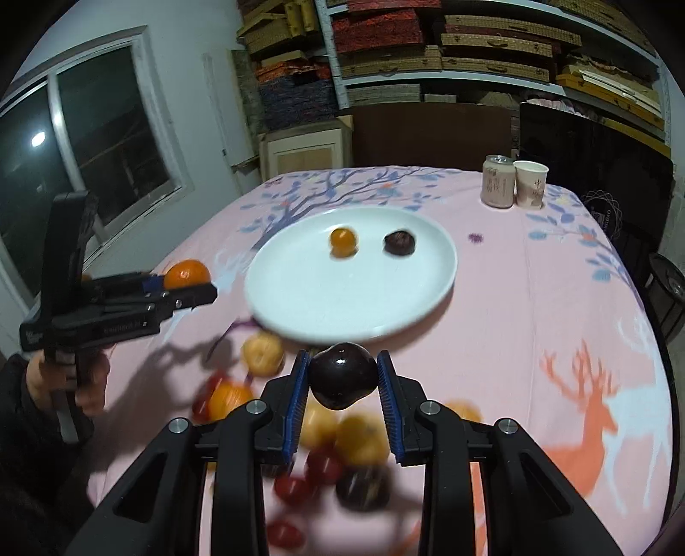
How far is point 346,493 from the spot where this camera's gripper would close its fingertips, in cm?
9.3

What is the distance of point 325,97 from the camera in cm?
124.1

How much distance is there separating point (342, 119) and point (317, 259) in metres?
1.213

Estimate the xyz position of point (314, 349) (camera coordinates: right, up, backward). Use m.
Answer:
(-0.028, -0.054, -0.239)

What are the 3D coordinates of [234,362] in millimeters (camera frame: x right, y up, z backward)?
(-120, -78, -264)

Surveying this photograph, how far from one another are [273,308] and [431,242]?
216 millimetres

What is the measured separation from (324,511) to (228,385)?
13.1cm

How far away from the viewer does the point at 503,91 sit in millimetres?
830

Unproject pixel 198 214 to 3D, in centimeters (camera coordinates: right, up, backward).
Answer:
(-85.0, 45.3, -132.9)

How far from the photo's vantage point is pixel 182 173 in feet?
3.888

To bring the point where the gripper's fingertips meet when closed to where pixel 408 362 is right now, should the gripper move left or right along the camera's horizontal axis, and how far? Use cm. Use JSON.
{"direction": "right", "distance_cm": 5.8}

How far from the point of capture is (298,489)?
142 millimetres

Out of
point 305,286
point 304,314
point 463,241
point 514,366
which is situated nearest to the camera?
point 514,366

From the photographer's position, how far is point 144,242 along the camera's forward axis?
1066mm

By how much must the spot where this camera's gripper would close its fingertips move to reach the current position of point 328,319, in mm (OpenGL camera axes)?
(-18, 7, -151)

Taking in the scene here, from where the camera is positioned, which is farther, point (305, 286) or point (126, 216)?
point (126, 216)

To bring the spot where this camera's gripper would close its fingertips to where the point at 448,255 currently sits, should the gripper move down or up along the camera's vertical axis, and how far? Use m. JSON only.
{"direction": "up", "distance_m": 0.079}

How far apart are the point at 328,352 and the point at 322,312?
176 millimetres

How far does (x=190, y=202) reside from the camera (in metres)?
1.261

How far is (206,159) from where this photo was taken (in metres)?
1.256

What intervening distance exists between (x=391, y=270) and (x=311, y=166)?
131.4cm

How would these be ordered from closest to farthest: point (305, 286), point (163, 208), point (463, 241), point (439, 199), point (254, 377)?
point (254, 377) < point (305, 286) < point (463, 241) < point (439, 199) < point (163, 208)

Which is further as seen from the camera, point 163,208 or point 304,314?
point 163,208

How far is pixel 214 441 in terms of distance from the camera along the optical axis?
6.2 centimetres

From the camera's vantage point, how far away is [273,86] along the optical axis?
50.70 inches

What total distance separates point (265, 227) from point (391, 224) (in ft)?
0.822

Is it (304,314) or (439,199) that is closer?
(304,314)
